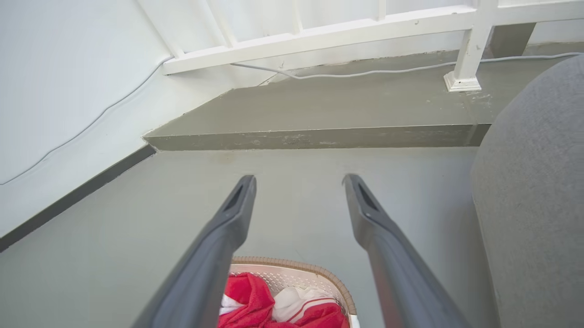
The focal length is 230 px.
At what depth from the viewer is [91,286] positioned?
1.808ft

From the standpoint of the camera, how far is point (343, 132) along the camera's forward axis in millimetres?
582

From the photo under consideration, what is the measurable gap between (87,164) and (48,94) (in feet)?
0.856

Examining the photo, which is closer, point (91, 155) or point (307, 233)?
point (307, 233)

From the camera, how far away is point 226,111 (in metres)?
0.774

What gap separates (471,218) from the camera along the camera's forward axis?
1.381 feet

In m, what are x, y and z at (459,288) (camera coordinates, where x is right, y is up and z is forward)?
(0.275, -0.209, 0.357)

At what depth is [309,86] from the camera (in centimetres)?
74.0

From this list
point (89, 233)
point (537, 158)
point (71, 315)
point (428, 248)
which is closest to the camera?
point (537, 158)

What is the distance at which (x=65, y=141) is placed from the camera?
2.253 ft

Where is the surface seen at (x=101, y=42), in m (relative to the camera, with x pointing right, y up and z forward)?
(-0.529, 0.334, 0.595)

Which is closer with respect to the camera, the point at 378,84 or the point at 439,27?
the point at 439,27

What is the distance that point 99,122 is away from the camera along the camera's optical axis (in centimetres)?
70.7

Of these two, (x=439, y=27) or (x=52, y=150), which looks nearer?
(x=439, y=27)

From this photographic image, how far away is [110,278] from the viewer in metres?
0.554

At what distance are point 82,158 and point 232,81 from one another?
1.913 feet

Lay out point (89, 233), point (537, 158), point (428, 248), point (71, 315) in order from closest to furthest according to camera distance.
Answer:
point (537, 158), point (428, 248), point (71, 315), point (89, 233)

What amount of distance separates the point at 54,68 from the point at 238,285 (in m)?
0.752

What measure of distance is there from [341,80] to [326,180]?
0.351 m

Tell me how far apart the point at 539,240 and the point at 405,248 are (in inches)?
9.57

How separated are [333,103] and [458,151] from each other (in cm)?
33.3

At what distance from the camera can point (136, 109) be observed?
742 millimetres

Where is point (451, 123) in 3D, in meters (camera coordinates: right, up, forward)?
(0.356, 0.087, 0.493)
